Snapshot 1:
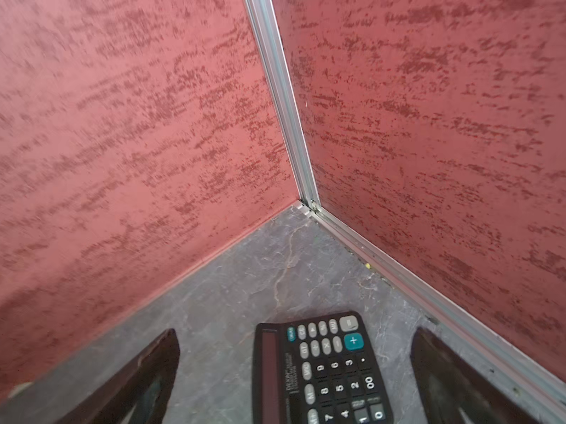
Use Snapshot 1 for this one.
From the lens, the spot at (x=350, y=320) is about 31.4 cm away.
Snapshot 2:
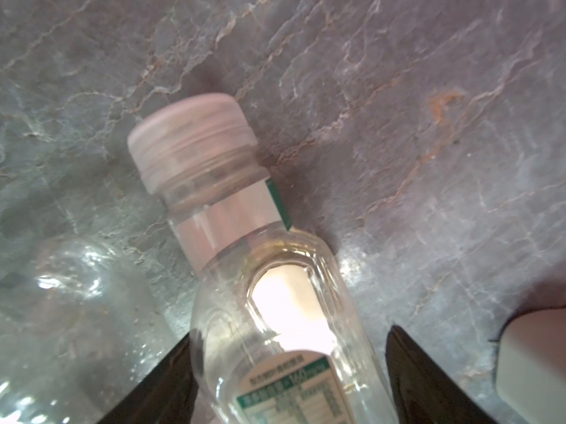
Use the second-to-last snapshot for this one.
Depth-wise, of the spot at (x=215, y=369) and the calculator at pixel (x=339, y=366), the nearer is the calculator at pixel (x=339, y=366).
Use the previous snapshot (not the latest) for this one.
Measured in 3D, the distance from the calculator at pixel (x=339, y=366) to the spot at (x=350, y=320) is 5.5 cm.
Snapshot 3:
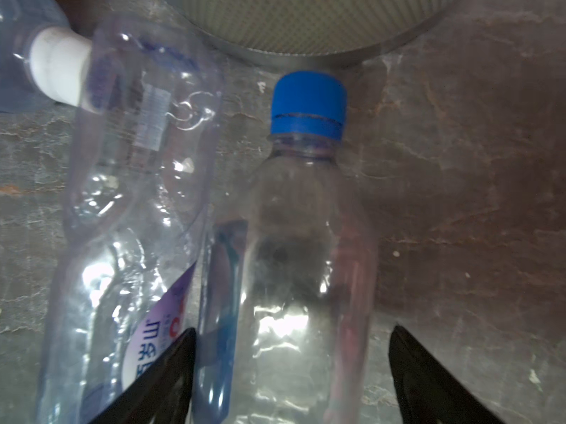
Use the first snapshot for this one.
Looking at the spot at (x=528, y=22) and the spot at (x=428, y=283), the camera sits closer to the spot at (x=528, y=22).
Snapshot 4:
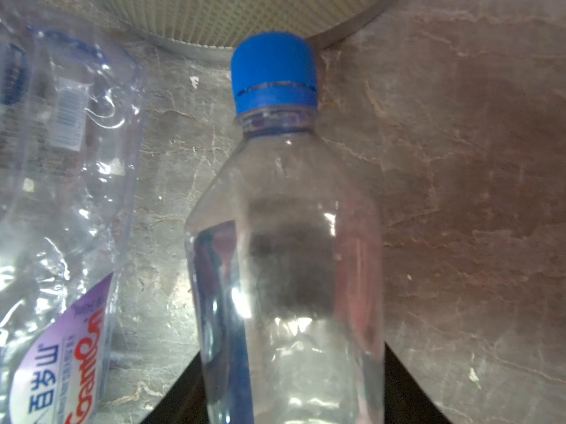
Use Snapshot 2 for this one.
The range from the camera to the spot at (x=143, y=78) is 10.9 cm.
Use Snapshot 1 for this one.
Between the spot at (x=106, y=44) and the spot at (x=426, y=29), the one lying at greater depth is the spot at (x=106, y=44).
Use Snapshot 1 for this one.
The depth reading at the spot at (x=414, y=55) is 22.0 cm.
